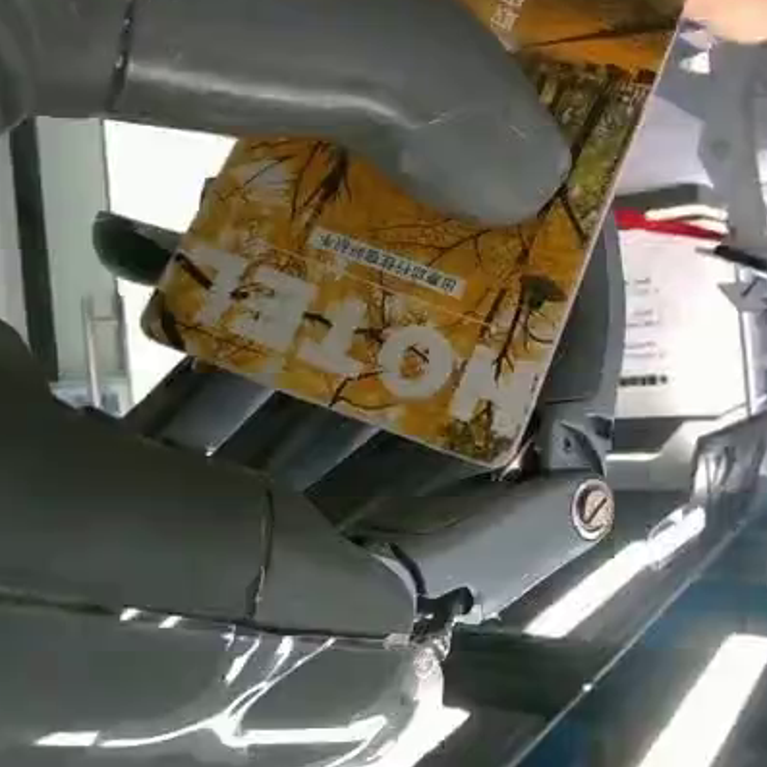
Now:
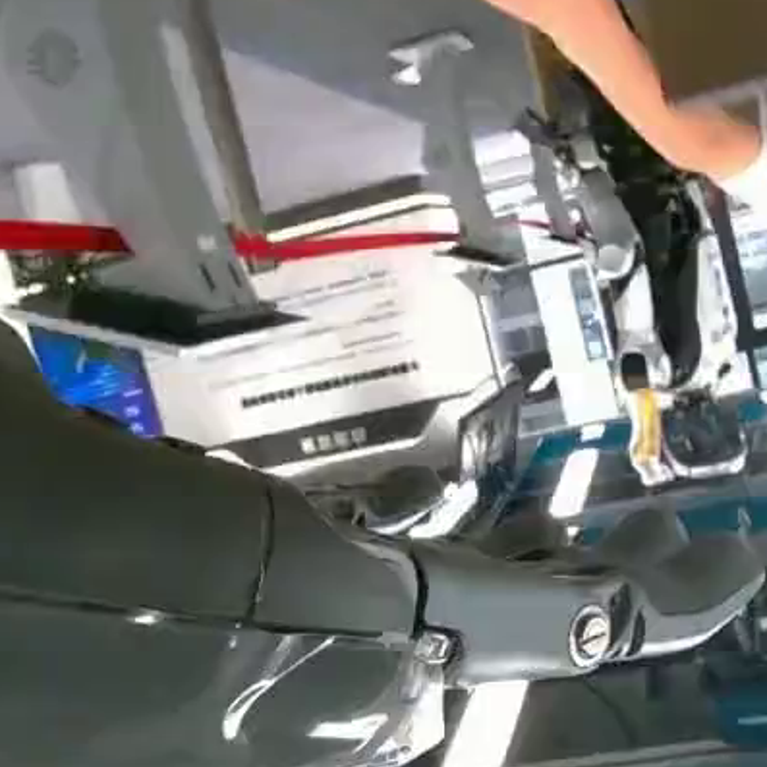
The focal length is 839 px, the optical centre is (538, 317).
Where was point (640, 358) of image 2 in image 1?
out of view
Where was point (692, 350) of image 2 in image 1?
out of view
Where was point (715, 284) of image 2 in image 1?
out of view
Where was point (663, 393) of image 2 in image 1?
out of view
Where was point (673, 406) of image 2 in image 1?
out of view
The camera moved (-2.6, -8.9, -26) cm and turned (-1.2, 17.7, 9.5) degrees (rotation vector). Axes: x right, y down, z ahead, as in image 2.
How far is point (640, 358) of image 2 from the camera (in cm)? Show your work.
In image 1: out of view, so can't triangulate
Depth ≈ 204.1 cm
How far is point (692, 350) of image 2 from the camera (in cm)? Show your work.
In image 1: out of view, so can't triangulate
Depth ≈ 207.0 cm
